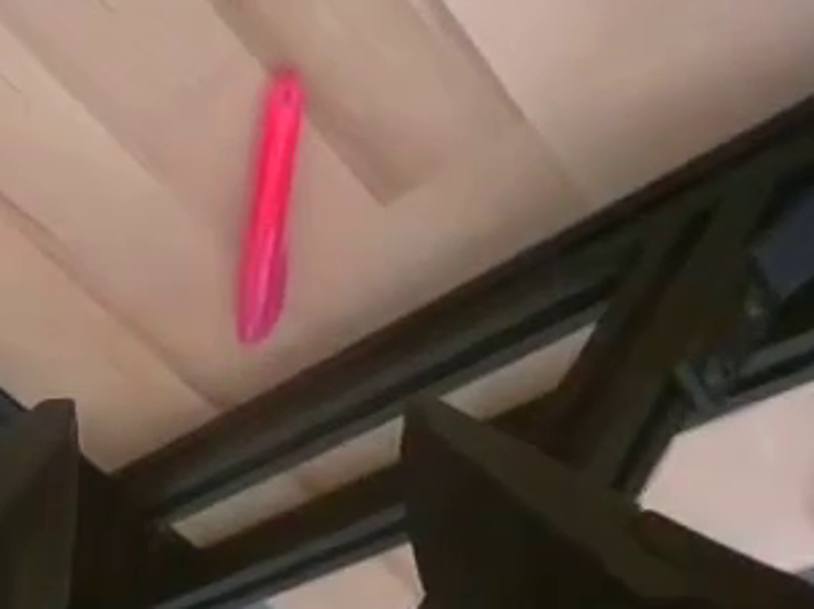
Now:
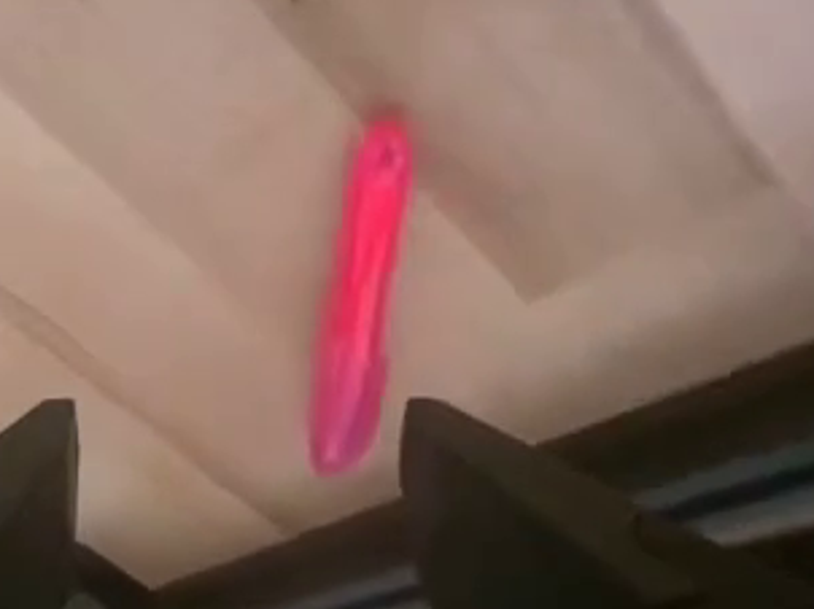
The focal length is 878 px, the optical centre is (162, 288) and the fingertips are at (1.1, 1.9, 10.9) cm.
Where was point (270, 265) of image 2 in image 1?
[209, 181]
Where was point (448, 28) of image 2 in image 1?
[323, 17]
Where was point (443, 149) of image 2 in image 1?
[323, 93]
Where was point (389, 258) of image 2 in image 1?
[290, 173]
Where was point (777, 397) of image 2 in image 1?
[544, 268]
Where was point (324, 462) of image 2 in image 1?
[246, 337]
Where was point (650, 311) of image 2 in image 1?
[461, 210]
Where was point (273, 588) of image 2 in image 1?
[202, 456]
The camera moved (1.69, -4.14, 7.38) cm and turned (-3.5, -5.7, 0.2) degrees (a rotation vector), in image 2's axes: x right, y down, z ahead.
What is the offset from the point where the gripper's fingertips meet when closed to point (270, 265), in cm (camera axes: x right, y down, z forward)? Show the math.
In image 1: (209, 181)
Lens distortion: small
Without the rotation = (209, 181) rotated by (3.5, 5.7, -0.2) degrees = (298, 124)
Disparity in y = 124 − 265 = -141 px
Pixels from centre = 124 − 288 = -164 px
Depth = (focal length × move down − pixels from centre × move ahead) ÷ disparity = (878 × (-4.14) − (-164) × 7.38) ÷ (-141) = (-3634.92 − (-1210.32)) ÷ (-141) = -2424.6 ÷ (-141) = 17.2 cm
Right of the camera = (x − centre x) × depth ÷ focal length = (270 − 162) × 17.2 ÷ 878 = 2.1 cm
Down from the camera = (y − centre y) × depth ÷ focal length = (265 − 288) × 17.2 ÷ 878 = -0.5 cm
Offset = (right, down, depth) − fingertips = (2.1, -0.5, 17.2) − (1.1, 1.9, 10.9) = (1.0, -2.4, 6.3) cm
If I closed now, would that point be between the fingertips? no
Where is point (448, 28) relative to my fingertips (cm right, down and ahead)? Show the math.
In image 1: (323, 17)
Lens distortion: small
Without the rotation = (323, 17) rotated by (3.5, 5.7, -0.2) degrees = (419, -51)
Disparity in y = -51 − 28 = -79 px
Pixels from centre = -51 − 288 = -339 px
Depth = (focal length × move down − pixels from centre × move ahead) ÷ disparity = (878 × (-4.14) − (-339) × 7.38) ÷ (-79) = (-3634.92 − (-2501.82)) ÷ (-79) = -1133.1 ÷ (-79) = 14.3 cm
Right of the camera = (x − centre x) × depth ÷ focal length = (448 − 162) × 14.3 ÷ 878 = 4.7 cm
Down from the camera = (y − centre y) × depth ÷ focal length = (28 − 288) × 14.3 ÷ 878 = -4.2 cm
Offset = (right, down, depth) − fingertips = (4.7, -4.2, 14.3) − (1.1, 1.9, 10.9) = (3.6, -6.1, 3.4) cm
If I closed now, would that point be between the fingertips? no
